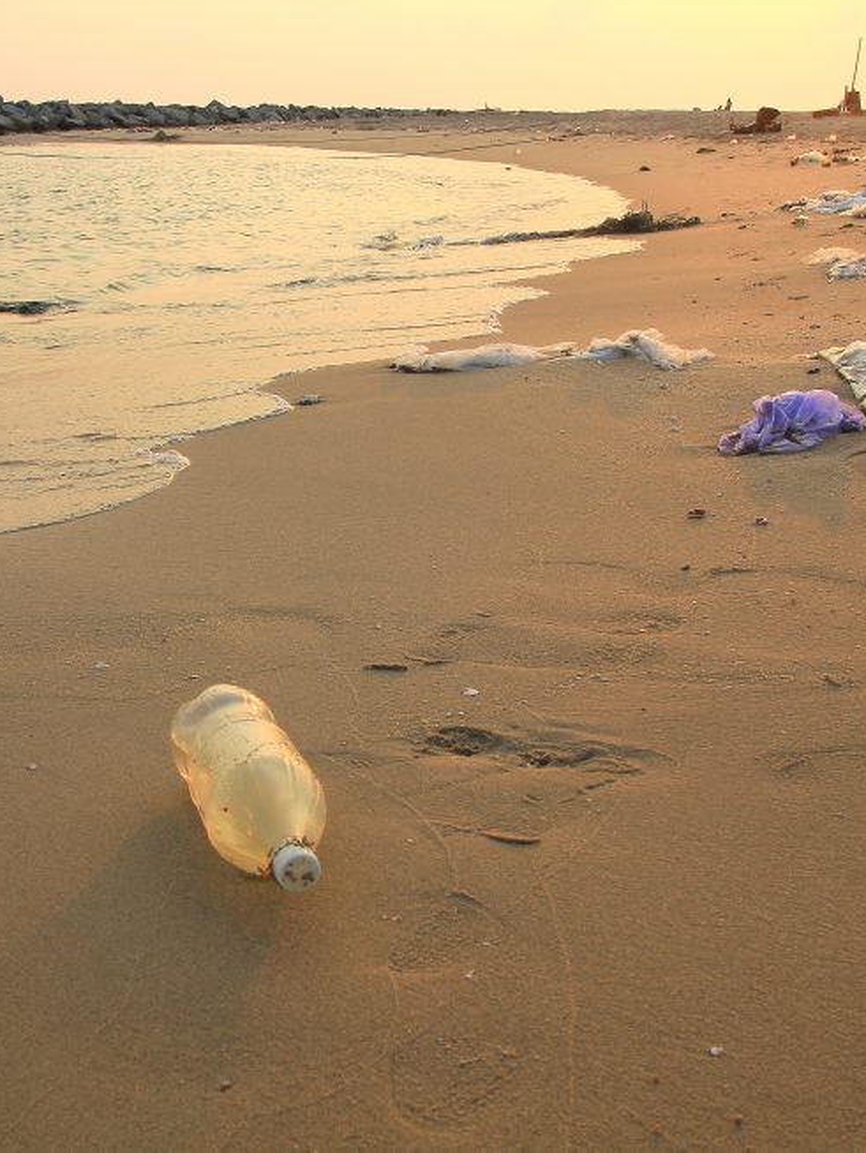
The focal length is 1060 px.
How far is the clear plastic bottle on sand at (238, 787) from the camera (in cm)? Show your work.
Edges: (185, 702), (314, 885)
Physical span ≈ 38.7 cm
Apparent span = sqrt((314 - 185)^2 + (885 - 702)^2) = 224 px
Depth = focal length * physical span / apparent span = 1060 * 38.7 / 224 = 183.1 cm
